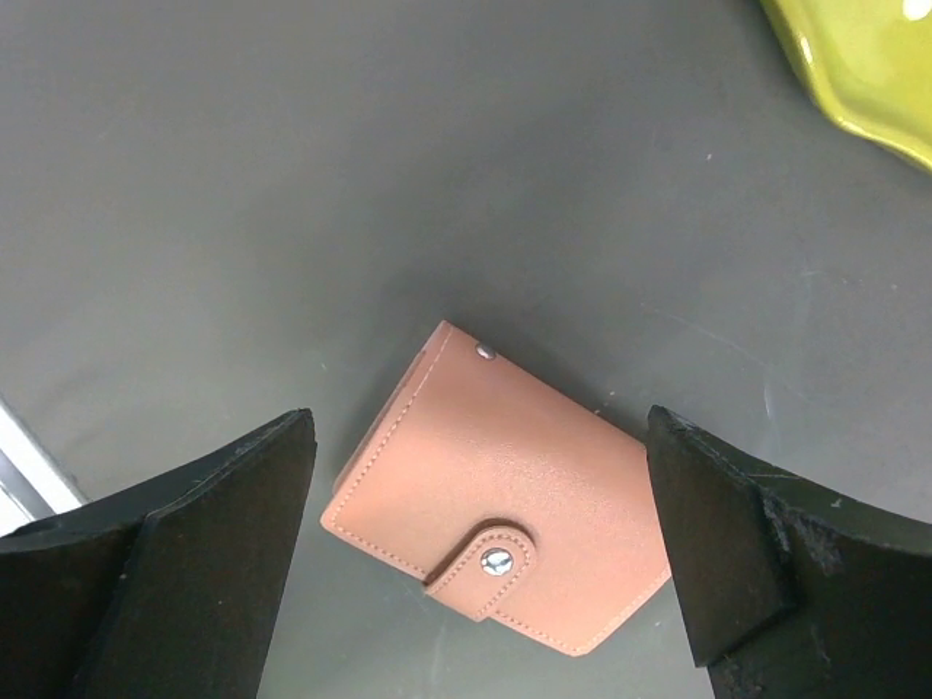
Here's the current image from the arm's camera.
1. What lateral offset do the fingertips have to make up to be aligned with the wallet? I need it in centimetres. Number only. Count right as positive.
+0.3
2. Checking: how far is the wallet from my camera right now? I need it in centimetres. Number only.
17.0
